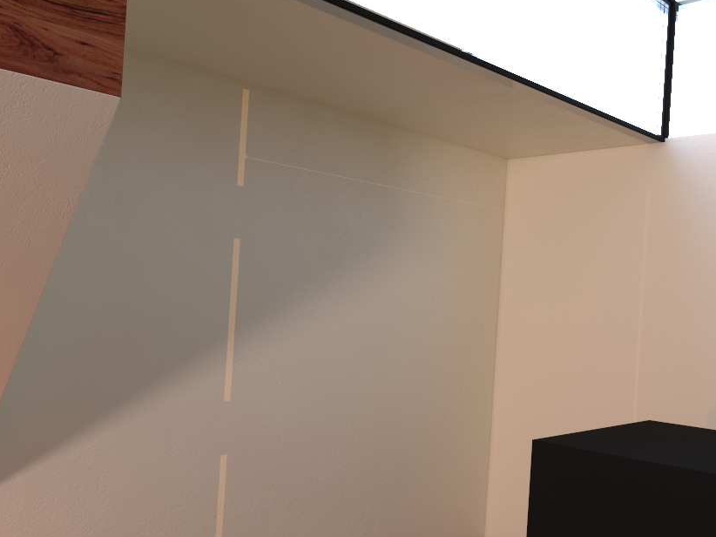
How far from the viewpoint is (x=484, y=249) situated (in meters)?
3.72

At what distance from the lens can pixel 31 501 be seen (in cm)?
226

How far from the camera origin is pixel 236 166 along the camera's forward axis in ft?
8.96

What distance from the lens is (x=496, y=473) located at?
12.3 feet

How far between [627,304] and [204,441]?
1.88m

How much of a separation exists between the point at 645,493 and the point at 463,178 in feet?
6.16

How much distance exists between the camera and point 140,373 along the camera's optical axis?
2.48 meters

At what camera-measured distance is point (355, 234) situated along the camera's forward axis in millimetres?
3126

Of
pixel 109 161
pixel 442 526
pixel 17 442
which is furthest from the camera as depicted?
pixel 442 526

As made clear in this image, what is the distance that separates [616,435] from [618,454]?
0.36 meters

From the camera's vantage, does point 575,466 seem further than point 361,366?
No

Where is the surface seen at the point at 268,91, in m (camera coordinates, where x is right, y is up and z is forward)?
(-0.32, 0.64, 2.84)

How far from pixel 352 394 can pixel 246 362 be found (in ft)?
1.81

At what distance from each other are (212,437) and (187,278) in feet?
1.83

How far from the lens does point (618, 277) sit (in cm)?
336

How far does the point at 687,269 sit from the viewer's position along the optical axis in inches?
124

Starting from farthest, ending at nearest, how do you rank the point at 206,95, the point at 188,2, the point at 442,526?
the point at 442,526, the point at 206,95, the point at 188,2

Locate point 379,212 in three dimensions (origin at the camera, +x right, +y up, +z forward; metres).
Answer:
(0.09, 0.23, 3.22)

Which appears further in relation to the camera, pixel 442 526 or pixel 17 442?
pixel 442 526

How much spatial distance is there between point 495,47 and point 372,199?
0.88 m

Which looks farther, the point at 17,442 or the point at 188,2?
the point at 17,442

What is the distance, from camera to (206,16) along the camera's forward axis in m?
2.14

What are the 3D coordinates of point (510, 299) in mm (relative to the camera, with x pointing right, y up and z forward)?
(751, -152, 3761)
